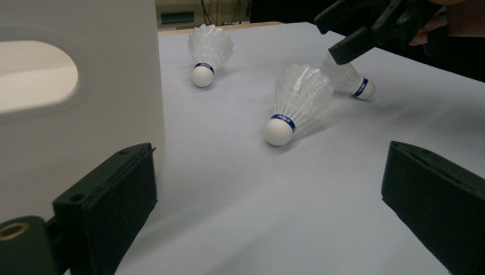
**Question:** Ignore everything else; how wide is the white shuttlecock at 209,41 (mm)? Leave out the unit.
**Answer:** 54

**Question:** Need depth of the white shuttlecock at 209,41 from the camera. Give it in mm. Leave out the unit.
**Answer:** 315

